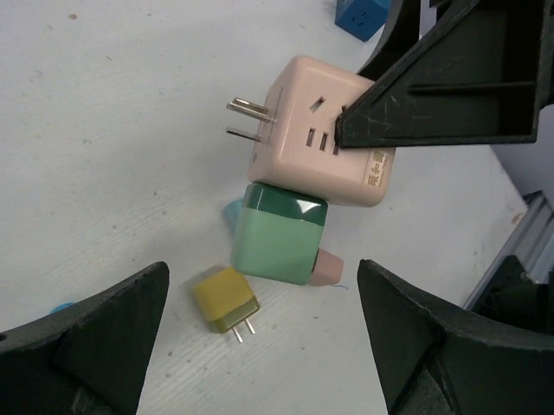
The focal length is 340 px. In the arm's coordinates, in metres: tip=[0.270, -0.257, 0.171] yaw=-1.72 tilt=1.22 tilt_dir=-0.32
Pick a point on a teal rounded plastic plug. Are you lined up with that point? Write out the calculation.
Teal rounded plastic plug: pixel (280, 226)
Where the gripper would land if lowered straight down: (252, 270)
Gap right in the image ~ 0.009 m
Gap up in the image ~ 0.021 m
Image right, in the arm's axes = (cos(yaw), sin(yaw)) = (cos(-1.72), sin(-1.72)) = (-0.149, -0.989)
Image up, in the arm's axes = (-sin(yaw), cos(yaw)) = (0.989, -0.149)
Move = gap right * image right + gap up * image up = 0.009 * (-0.149, -0.989) + 0.021 * (0.989, -0.149) = (0.019, -0.012) m
New position = tip + move = (0.270, -0.257) + (0.019, -0.012) = (0.289, -0.269) m
Distance to move = sqrt(0.019**2 + (-0.012)**2) = 0.022 m
Lined up (within 0.02 m)? 0.022 >= 0.02, so no
